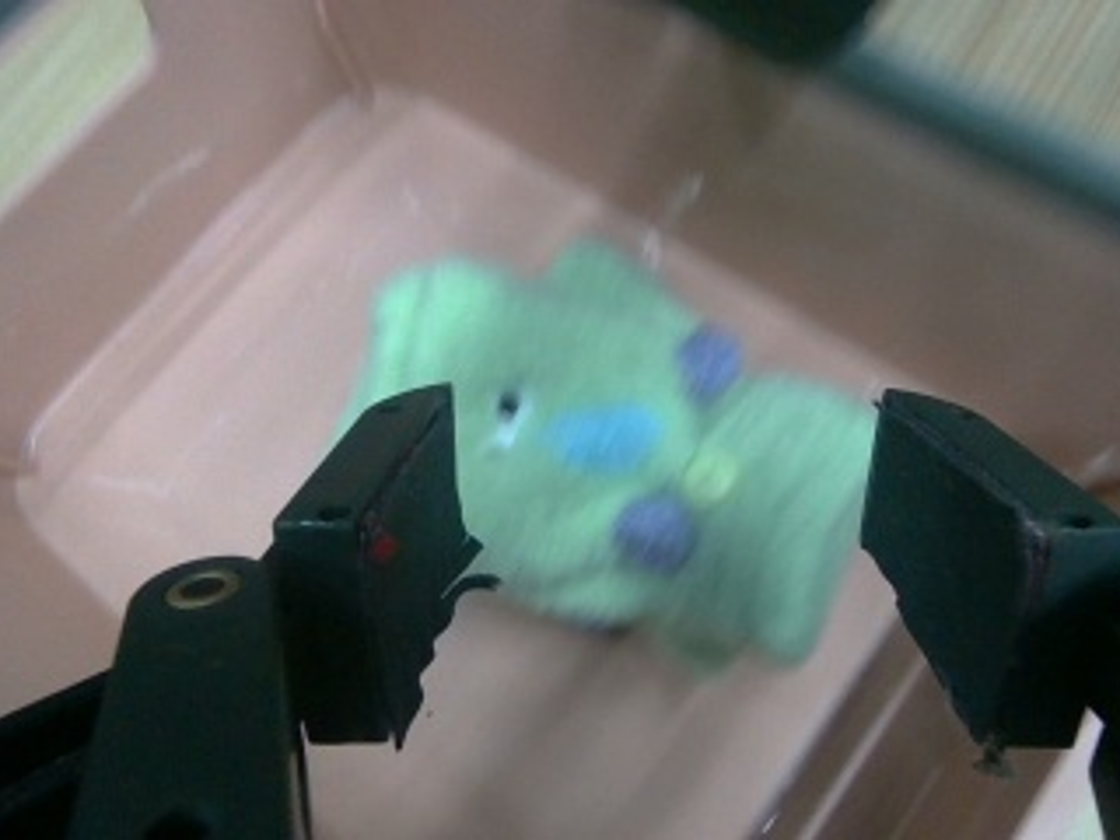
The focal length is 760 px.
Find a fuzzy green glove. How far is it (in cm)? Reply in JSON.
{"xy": [663, 474], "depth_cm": 15.0}
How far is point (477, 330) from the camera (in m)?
0.152
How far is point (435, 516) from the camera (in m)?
0.090
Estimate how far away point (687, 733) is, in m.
0.176
